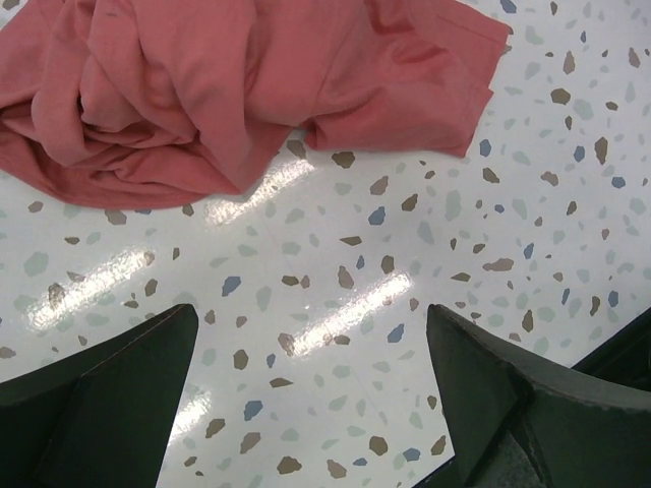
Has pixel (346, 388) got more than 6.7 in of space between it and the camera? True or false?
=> True.
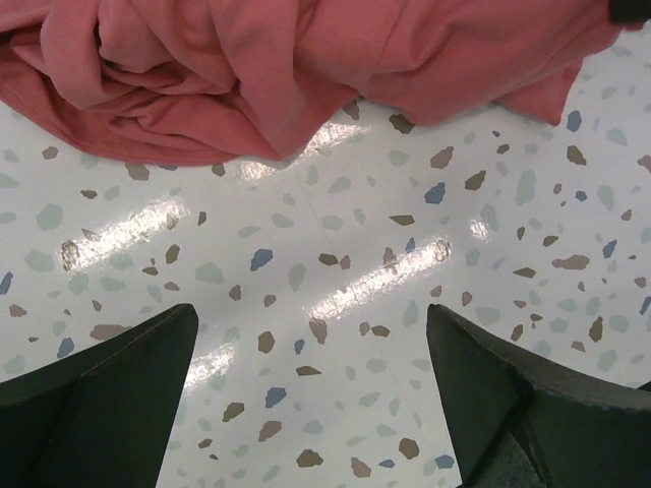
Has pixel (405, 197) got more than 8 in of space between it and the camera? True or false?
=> True.
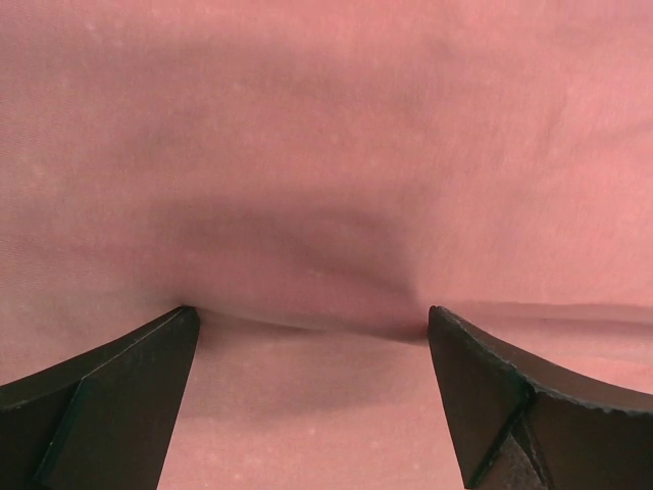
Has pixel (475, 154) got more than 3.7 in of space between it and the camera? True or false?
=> True.
